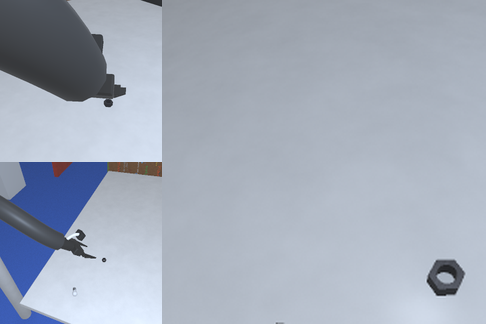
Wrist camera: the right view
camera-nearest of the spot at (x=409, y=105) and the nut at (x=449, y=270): nut at (x=449, y=270)
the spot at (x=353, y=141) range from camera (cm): 29.1
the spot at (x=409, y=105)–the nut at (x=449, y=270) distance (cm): 17.3
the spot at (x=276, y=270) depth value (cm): 21.5
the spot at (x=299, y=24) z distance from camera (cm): 49.5
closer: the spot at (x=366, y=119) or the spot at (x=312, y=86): spot at (x=366, y=119)
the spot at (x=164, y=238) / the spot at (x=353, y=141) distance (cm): 17.2
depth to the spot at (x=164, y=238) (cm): 24.4
